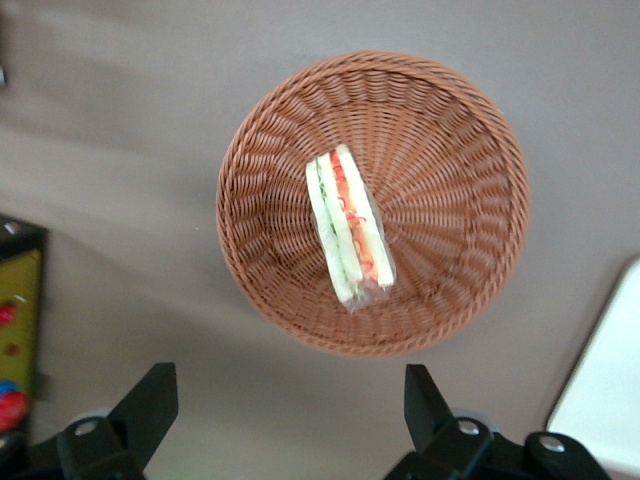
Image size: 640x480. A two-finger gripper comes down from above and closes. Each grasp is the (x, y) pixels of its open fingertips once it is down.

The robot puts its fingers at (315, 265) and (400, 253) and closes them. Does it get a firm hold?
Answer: Yes

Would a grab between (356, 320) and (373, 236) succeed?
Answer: No

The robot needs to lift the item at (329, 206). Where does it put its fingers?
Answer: [[316, 253], [387, 218]]

